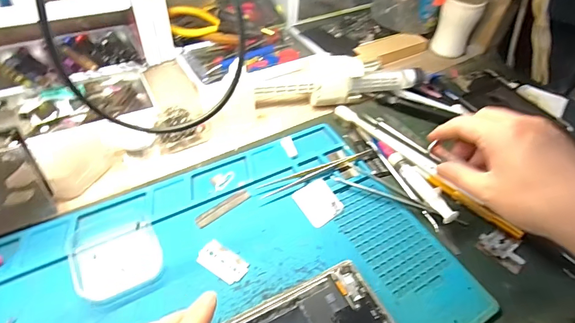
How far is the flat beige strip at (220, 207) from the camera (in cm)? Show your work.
Endpoints: (196, 224), (248, 191)
Actual size ~ 5.6 cm
Size in the image = sqrt((248 - 196)**2 + (224 - 191)**2) = 62 px
Focal length ~ 370 px
Distance from the camera = focal length * actual size / size in the image = 370 * 5.6 / 62 = 33.4 cm
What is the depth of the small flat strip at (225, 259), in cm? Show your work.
Endpoints: (202, 247), (244, 276)
Actual size ~ 4.2 cm
Size in the image = sqrt((244 - 202)**2 + (276 - 247)**2) = 51 px
Distance from the camera = focal length * actual size / size in the image = 370 * 4.2 / 51 = 30.5 cm
